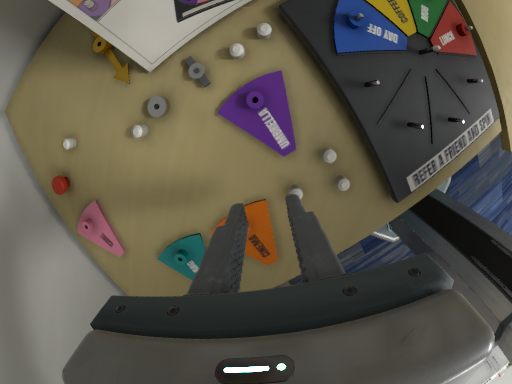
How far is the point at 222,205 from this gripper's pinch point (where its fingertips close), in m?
0.10

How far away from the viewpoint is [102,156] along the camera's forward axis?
269 millimetres

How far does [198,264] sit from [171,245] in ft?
0.15

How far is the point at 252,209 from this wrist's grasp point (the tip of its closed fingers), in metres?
0.08

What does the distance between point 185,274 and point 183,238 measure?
0.207ft

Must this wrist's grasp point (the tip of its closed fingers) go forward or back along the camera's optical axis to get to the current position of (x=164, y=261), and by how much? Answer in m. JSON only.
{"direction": "forward", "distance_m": 0.107}

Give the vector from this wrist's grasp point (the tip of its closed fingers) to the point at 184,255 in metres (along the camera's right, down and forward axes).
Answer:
(-0.105, 0.068, 0.090)

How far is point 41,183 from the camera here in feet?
0.93

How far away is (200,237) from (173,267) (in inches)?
2.85

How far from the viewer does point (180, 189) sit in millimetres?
282

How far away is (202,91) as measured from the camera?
9.55 inches

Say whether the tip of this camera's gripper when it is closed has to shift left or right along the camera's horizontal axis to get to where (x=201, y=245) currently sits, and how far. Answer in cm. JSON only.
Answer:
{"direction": "left", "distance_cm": 8.2}

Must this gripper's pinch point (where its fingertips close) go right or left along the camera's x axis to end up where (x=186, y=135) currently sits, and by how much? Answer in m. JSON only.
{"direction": "left", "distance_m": 0.090}

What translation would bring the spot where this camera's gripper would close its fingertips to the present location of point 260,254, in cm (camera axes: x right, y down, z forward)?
(-0.3, 6.6, 9.8)

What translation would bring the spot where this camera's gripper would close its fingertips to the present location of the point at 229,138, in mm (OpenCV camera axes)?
(-39, -78, 53)

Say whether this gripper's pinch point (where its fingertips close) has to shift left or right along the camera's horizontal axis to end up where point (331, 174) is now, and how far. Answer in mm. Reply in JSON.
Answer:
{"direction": "right", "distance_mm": 81}

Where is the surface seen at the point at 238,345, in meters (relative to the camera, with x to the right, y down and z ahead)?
(-0.005, 0.040, 0.053)

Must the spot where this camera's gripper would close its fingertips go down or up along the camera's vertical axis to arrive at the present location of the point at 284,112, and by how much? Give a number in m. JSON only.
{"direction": "up", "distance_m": 0.104}

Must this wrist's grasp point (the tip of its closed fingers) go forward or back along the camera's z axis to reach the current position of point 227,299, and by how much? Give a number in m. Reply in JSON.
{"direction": "back", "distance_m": 0.134}

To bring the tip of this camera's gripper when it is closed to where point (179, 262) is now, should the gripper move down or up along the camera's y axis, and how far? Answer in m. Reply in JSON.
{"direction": "down", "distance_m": 0.079}
